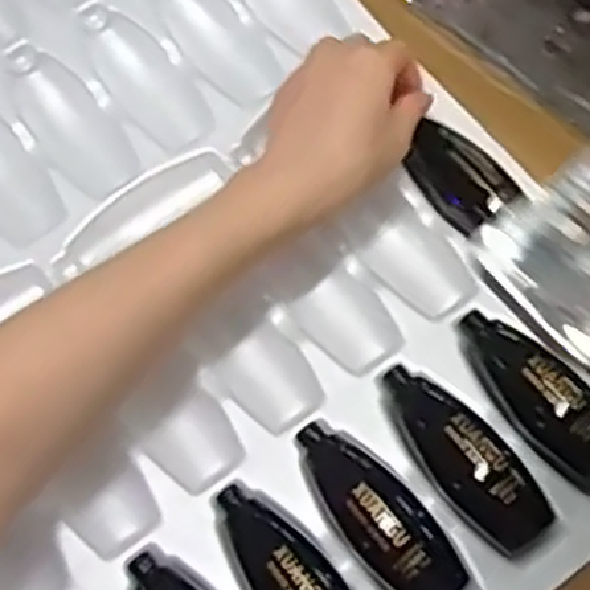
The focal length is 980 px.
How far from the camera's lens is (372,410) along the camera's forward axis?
487 millimetres

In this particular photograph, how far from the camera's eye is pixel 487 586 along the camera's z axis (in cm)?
45.1

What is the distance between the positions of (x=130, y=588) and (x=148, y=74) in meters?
0.290

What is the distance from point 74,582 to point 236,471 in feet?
0.302

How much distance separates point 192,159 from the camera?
549 mm

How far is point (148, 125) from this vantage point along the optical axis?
1.830ft

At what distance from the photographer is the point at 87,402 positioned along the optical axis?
0.415 metres

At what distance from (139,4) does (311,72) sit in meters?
0.152

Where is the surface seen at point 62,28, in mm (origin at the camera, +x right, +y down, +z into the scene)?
(-140, -160, 584)

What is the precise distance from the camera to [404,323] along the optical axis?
0.504 metres

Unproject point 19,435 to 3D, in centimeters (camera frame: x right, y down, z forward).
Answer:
(-11.2, 5.7, 39.2)

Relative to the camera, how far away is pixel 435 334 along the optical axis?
503mm

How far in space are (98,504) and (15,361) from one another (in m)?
0.116

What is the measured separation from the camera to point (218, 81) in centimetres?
56.9

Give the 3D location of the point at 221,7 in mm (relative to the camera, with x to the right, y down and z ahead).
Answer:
(-45, -174, 592)

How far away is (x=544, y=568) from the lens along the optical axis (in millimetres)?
452

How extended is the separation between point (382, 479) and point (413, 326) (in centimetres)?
8.5
